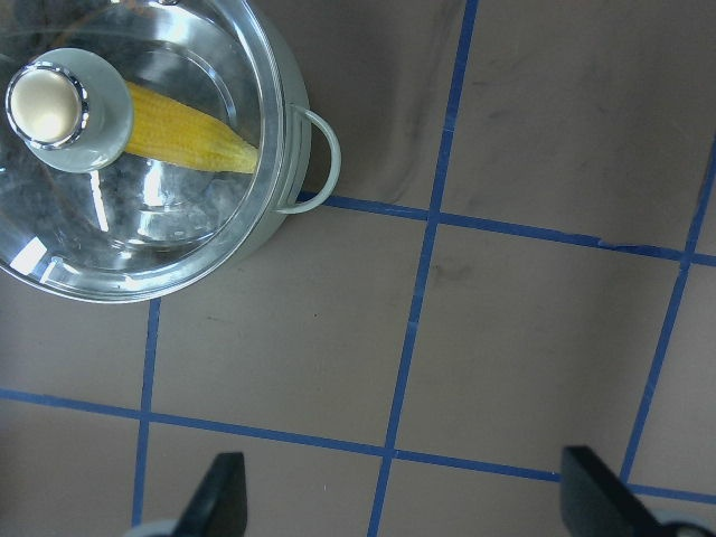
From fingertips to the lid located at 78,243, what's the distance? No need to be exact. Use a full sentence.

Measured from the fingertips, the lid located at 78,243 is 0.32 metres away.

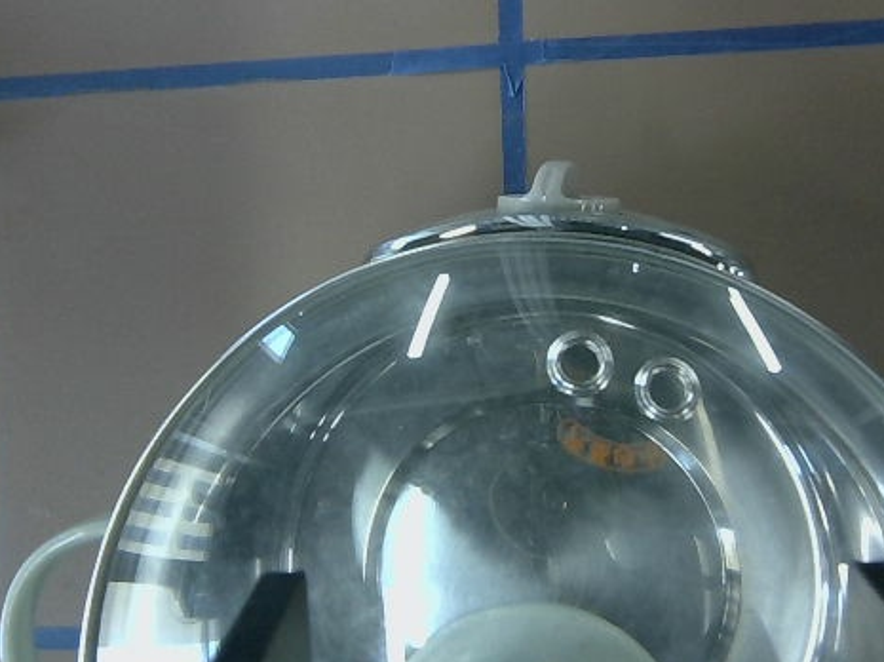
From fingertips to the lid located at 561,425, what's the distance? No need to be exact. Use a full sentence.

Measured from the fingertips, the lid located at 561,425 is 0.11 metres away.

